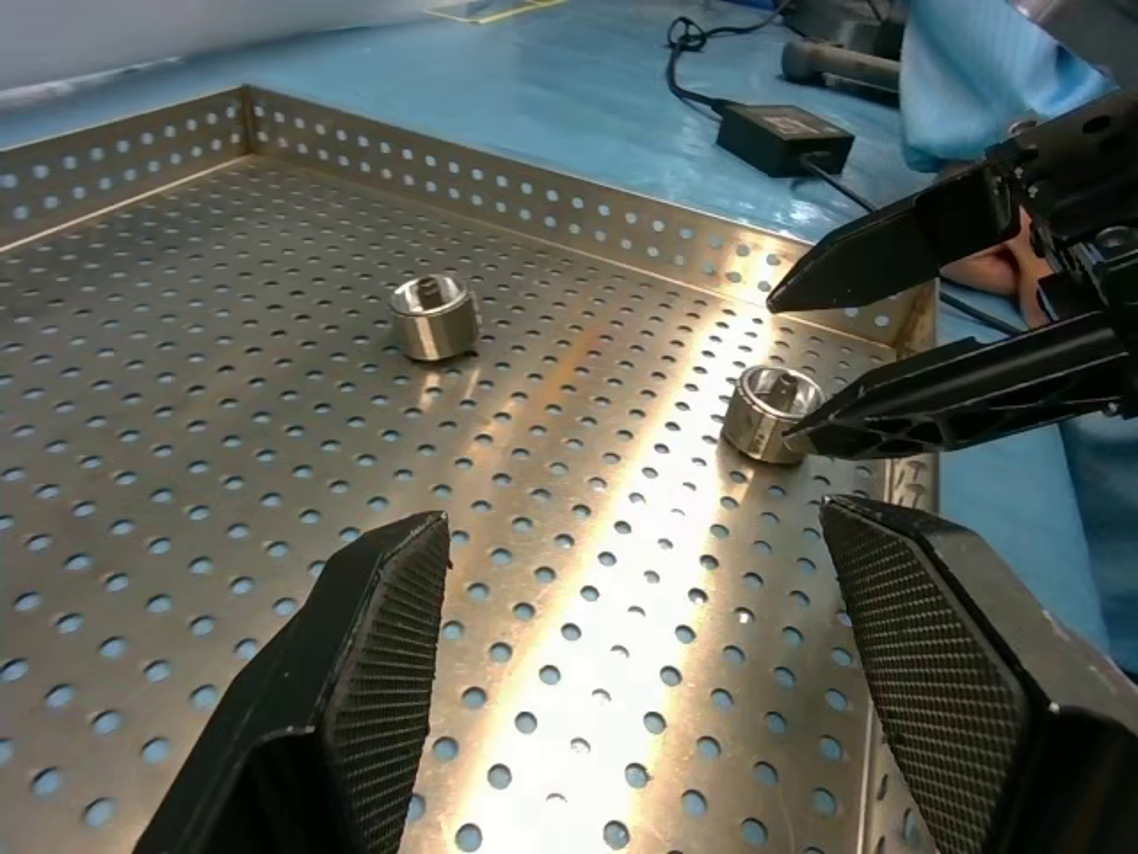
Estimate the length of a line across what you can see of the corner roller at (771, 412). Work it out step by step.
Actual size ≈ 3.6 cm
Opposite edges: (757, 459), (786, 369)
Apparent size = √((786 - 757)² + (459 - 369)²) = 95 px
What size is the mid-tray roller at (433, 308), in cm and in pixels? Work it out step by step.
Actual size ≈ 3.5 cm
Opposite edges: (427, 277), (445, 360)
Apparent size = √((445 - 427)² + (360 - 277)²) = 85 px
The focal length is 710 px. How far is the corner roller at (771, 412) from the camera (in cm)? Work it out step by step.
Distance from the camera = focal length × actual size / apparent size = 710 × 3.6 / 95 = 26.9 cm
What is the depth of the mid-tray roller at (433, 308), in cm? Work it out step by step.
Distance from the camera = focal length × actual size / apparent size = 710 × 3.5 / 85 = 29.2 cm
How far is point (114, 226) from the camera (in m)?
0.340
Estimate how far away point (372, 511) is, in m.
0.225
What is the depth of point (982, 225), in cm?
20.9
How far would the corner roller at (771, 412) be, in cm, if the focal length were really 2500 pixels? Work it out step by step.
Distance from the camera = focal length × actual size / apparent size = 2500 × 3.6 / 95 = 94.7 cm
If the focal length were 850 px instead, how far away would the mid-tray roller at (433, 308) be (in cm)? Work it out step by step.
Distance from the camera = focal length × actual size / apparent size = 850 × 3.5 / 85 = 35.0 cm
